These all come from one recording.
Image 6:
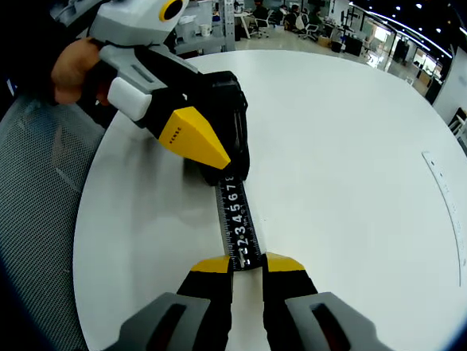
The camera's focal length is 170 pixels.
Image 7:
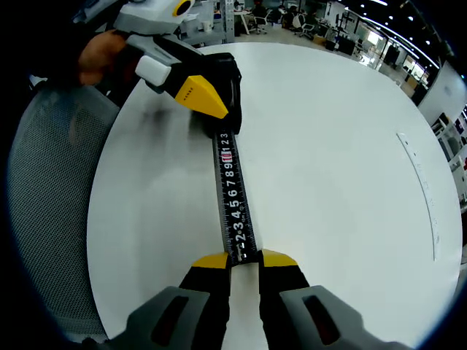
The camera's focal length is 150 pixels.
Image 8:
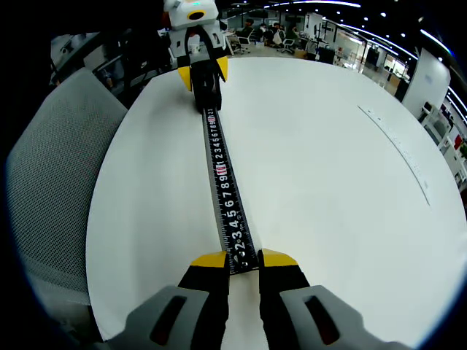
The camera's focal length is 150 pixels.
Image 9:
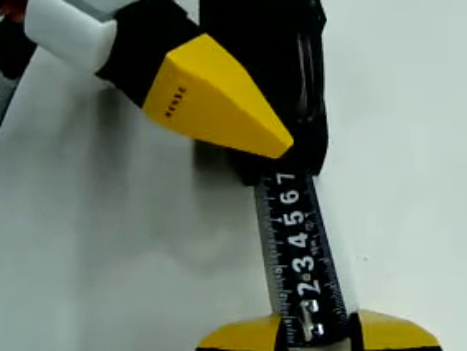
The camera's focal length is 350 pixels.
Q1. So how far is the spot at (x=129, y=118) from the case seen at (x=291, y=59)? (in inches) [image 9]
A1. roughly 4.9 inches

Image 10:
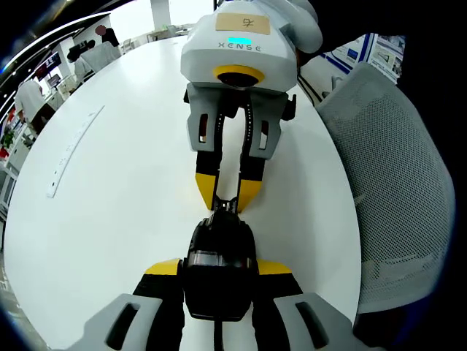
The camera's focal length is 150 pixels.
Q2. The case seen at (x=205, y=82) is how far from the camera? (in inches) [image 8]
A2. roughly 8.2 inches

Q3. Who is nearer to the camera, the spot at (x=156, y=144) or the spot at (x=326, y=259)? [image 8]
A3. the spot at (x=326, y=259)

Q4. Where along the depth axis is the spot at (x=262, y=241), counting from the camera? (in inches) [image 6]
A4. roughly 5.1 inches

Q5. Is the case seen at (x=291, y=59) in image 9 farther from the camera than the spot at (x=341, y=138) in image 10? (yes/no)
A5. no

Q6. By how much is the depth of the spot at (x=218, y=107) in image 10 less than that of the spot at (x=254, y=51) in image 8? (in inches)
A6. 123.5 inches

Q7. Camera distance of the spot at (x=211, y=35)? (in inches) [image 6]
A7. roughly 29.7 inches

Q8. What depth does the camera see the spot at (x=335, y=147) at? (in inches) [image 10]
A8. roughly 9.3 inches

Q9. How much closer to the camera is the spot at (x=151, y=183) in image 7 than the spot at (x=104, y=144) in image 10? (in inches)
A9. 3.2 inches

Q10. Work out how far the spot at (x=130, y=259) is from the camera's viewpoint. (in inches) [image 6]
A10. roughly 4.9 inches

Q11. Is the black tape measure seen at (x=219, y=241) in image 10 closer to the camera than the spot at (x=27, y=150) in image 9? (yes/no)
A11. yes

